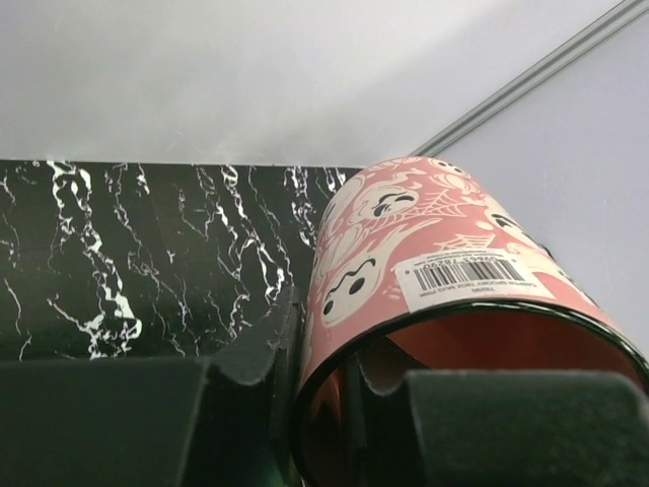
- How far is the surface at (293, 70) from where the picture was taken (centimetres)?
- 45.6 centimetres
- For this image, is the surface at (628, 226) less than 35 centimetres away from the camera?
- no
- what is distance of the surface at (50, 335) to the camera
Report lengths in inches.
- 14.5 inches
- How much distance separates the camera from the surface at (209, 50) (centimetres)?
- 37.8 centimetres
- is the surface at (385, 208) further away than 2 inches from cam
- yes
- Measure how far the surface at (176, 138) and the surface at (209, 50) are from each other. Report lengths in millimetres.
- 146 millimetres
